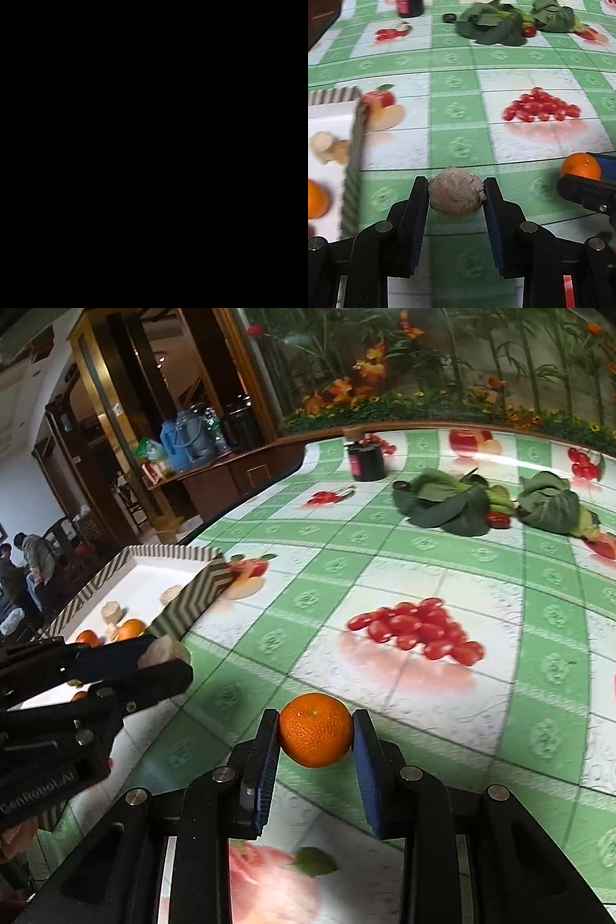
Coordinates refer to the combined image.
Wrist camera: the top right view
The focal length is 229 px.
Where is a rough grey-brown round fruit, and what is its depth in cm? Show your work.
Location: (456, 196)
Edge pixels: (454, 167), (458, 217)
Size in pixels = sqrt((458 - 454)^2 + (217 - 167)^2) = 50 px
True size ≈ 2.6 cm
Depth = focal length * true size / size in pixels = 229 * 2.6 / 50 = 11.9 cm
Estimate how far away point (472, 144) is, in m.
0.215
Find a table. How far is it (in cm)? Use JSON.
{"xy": [458, 81], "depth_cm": 27.6}
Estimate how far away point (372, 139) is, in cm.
22.1
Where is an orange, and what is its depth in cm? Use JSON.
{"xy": [582, 167], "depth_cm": 13.7}
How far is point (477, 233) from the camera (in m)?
0.160
